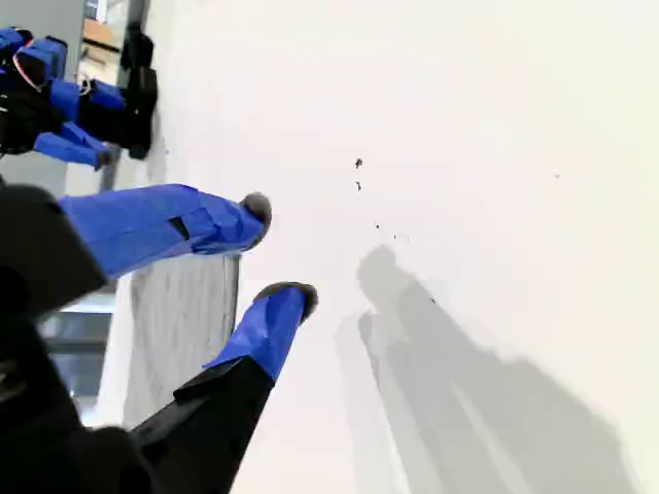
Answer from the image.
pixel column 251, row 258 observed depth (millimetres): 252
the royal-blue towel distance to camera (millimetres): not in view
